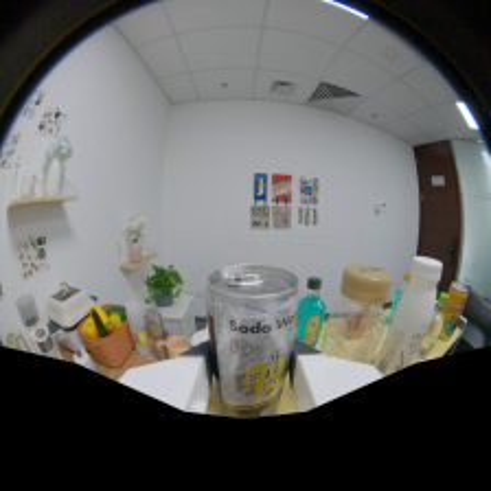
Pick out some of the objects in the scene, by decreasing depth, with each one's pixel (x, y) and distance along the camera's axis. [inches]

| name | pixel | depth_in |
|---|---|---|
| green potted plant | [163, 286] | 48.1 |
| pink vase | [134, 250] | 45.8 |
| brown basket | [112, 351] | 17.1 |
| green glass bottle | [312, 310] | 8.5 |
| clear jar with lid | [356, 325] | 4.3 |

